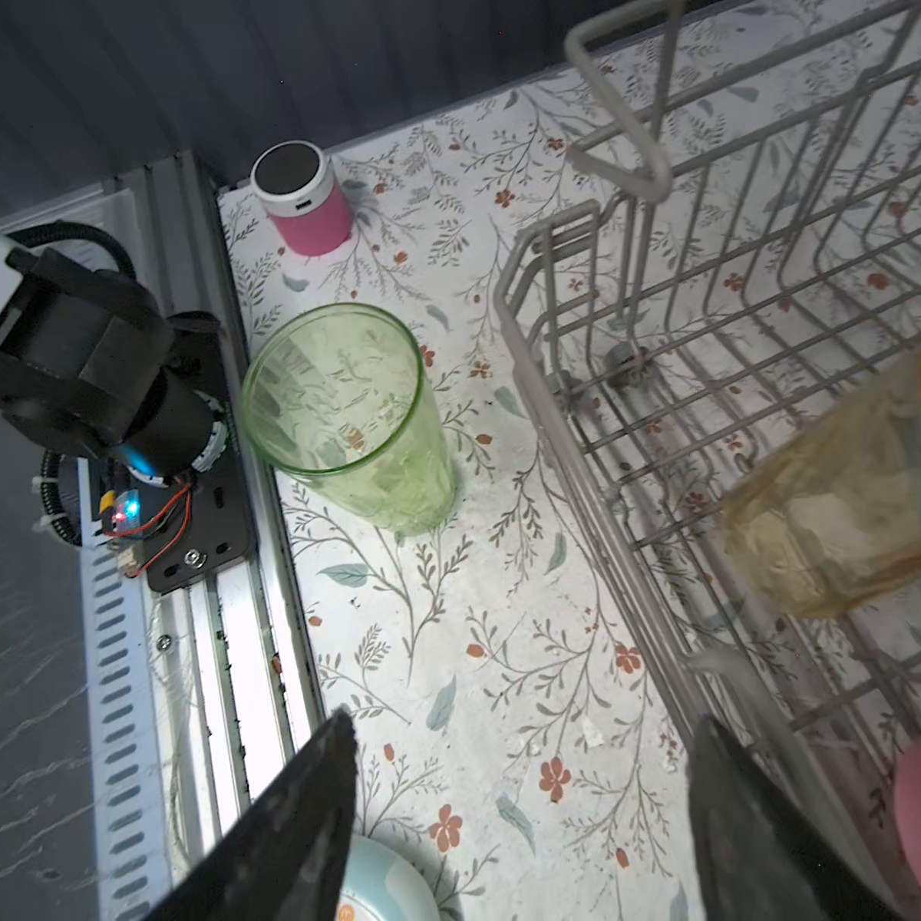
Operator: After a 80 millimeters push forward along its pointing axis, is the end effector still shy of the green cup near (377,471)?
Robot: Yes.
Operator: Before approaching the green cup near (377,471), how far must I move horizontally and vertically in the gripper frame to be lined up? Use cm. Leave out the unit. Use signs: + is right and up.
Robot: -6.2, -2.4
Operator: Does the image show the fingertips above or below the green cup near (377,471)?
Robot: Below.
